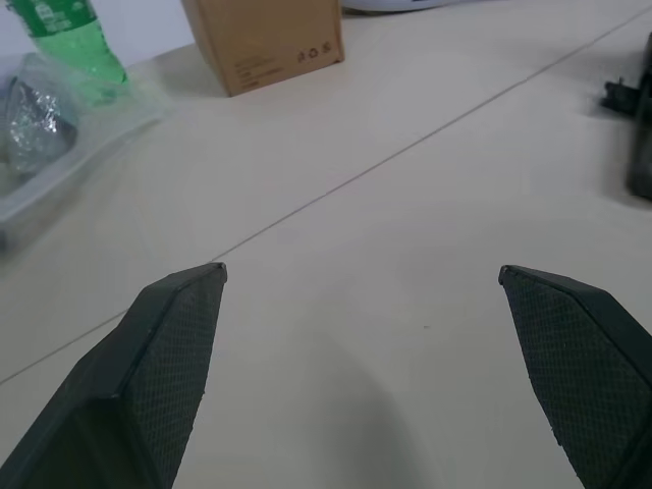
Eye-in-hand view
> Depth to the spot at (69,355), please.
Roughly 18.7 cm.
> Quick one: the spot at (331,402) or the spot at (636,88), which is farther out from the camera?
The spot at (636,88).
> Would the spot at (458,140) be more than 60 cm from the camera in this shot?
No.
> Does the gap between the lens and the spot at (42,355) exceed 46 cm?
No.
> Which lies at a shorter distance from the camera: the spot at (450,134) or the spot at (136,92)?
The spot at (450,134).
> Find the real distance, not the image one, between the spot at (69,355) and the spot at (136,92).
Roughly 32.8 cm.
